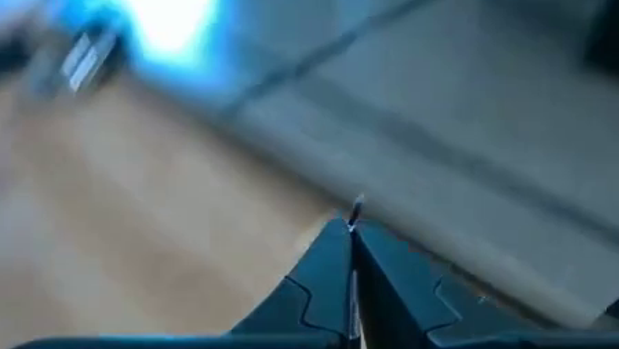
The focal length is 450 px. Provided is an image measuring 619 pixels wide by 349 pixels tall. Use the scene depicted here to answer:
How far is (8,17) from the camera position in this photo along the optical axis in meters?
0.609

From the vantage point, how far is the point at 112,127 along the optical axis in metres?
0.488

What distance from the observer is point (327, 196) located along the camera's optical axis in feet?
1.401

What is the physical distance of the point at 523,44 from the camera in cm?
231.4

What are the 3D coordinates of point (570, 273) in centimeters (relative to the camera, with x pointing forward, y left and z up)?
(136.1, -80.2, -30.5)

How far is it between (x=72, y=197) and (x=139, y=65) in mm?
222

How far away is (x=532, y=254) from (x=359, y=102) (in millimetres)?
908

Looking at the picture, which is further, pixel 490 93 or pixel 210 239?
pixel 490 93

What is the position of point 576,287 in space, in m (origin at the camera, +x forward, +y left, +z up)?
(1.328, -0.804, -0.339)

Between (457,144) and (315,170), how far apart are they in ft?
4.701

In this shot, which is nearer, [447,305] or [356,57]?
[447,305]

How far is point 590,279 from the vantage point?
1.352 metres

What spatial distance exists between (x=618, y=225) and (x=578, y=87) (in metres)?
0.831

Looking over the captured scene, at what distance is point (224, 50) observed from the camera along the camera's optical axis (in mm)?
2183

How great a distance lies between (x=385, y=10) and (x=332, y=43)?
1.604ft

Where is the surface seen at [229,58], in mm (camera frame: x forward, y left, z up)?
(2135, 380, 553)

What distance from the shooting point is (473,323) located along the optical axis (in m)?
0.060

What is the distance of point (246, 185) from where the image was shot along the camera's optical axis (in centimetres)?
43.4

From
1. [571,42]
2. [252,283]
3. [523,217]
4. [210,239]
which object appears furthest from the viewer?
[571,42]

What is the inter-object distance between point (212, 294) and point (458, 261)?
201 mm

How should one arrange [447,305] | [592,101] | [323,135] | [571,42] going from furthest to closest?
1. [571,42]
2. [592,101]
3. [323,135]
4. [447,305]

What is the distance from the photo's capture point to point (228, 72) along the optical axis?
2.051 m
